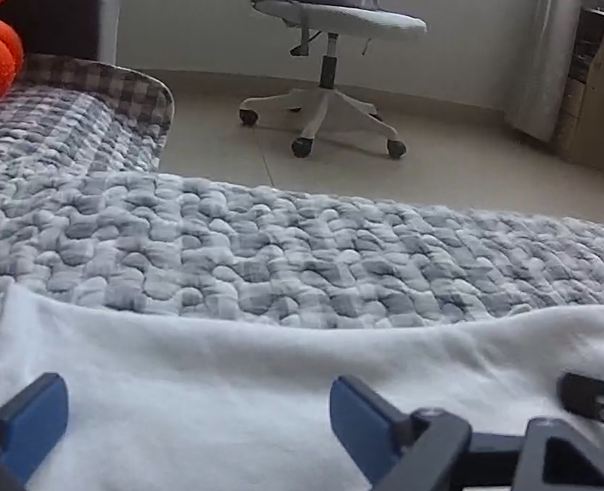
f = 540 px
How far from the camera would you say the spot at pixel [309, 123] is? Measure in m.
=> 1.687
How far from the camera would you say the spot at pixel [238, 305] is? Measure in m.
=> 0.253
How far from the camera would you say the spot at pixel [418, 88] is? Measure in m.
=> 2.380
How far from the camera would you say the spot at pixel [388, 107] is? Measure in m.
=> 2.348
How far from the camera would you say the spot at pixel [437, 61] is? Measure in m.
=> 2.337
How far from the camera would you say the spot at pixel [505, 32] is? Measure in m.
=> 2.314
